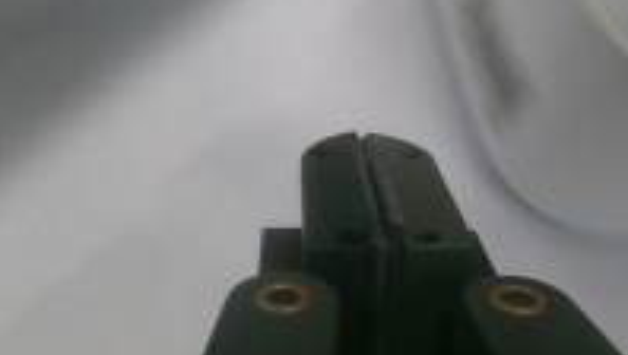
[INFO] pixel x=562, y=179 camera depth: 6 in
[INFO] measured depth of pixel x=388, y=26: 6 in
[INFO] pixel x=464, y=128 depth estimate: 6 in
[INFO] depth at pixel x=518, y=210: 6 in
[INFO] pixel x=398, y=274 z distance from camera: 3 in
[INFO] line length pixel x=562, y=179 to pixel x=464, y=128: 1 in
